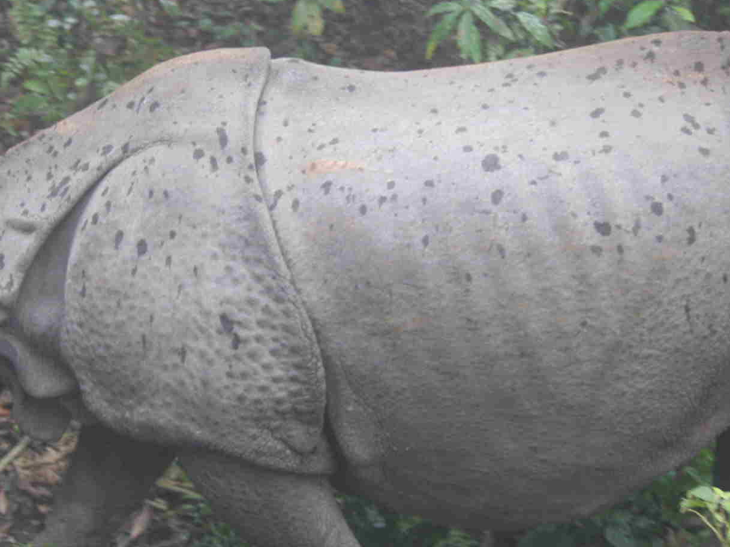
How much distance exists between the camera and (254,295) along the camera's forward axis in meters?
4.31

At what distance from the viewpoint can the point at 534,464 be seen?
4563 millimetres

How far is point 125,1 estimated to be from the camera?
26.2ft

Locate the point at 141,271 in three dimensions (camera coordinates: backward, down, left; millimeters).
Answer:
(-4348, -7, 620)

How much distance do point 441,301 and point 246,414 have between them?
24.7 inches

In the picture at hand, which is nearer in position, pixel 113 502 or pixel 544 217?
pixel 544 217

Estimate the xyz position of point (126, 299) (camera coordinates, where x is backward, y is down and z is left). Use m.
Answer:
(-4.36, 0.07, 0.66)

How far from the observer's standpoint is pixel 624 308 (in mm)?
4333

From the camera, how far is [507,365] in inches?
172

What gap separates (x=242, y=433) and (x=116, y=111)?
3.54 feet

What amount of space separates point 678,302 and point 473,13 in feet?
7.11

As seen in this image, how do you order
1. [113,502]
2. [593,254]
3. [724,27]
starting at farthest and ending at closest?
[724,27] > [113,502] > [593,254]

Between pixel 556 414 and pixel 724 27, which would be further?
pixel 724 27

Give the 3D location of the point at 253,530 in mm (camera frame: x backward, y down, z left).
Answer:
(-4679, 766, 332)

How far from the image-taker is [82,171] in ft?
15.1

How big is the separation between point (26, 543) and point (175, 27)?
344cm

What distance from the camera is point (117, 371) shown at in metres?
4.41

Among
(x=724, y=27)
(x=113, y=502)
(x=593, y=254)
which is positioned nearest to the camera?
(x=593, y=254)

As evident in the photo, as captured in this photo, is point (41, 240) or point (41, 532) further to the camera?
point (41, 532)

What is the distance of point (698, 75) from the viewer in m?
4.59

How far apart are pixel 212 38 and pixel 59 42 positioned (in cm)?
89

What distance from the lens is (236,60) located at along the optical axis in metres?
4.75

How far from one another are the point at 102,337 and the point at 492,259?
1.11 metres
